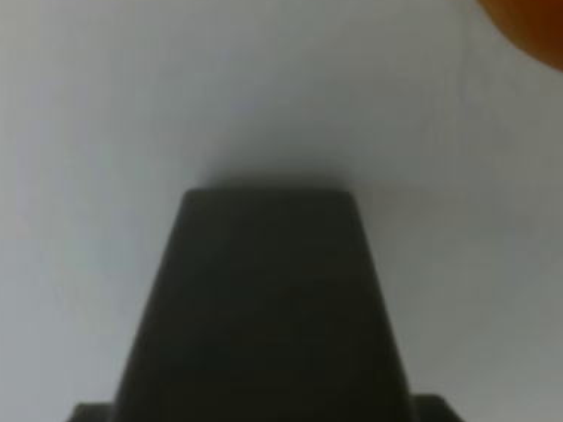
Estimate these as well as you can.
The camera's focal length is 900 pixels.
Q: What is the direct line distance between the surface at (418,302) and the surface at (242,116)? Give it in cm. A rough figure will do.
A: 5 cm
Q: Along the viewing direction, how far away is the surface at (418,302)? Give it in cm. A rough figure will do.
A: 19 cm
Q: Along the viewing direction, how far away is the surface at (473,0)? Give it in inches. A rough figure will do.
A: 7 in
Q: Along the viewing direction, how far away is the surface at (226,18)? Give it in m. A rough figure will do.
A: 0.17 m
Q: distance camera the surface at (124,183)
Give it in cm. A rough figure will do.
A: 18 cm
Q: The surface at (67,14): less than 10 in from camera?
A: yep
